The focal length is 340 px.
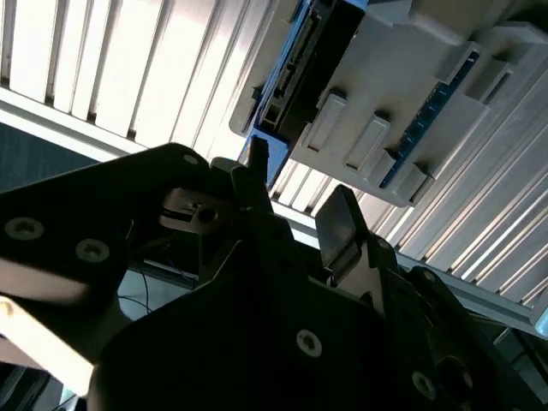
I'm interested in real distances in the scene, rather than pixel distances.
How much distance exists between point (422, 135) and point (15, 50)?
1.193 feet

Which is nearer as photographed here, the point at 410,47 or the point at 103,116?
the point at 410,47

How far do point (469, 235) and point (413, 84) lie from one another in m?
0.196

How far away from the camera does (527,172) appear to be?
1.137 feet

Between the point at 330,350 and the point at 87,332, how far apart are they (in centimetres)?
4.5

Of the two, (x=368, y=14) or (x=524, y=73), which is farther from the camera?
(x=524, y=73)

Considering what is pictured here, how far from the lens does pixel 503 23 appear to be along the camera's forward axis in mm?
265

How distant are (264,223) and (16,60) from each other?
1.093ft

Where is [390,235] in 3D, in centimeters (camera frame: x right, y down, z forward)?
(13.3, 3.6, 38.5)

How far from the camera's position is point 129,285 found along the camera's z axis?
129.4cm

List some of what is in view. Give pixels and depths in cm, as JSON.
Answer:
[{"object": "disk", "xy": [296, 61], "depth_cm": 15.7}]

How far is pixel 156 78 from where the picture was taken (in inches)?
11.98

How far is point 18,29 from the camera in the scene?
285 millimetres

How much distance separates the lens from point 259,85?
30.1cm

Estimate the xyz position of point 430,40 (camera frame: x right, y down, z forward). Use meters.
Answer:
(0.131, -0.136, 0.279)

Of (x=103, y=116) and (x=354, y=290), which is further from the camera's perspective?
(x=103, y=116)

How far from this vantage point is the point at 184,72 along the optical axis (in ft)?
0.989

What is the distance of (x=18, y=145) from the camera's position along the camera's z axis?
3.790ft
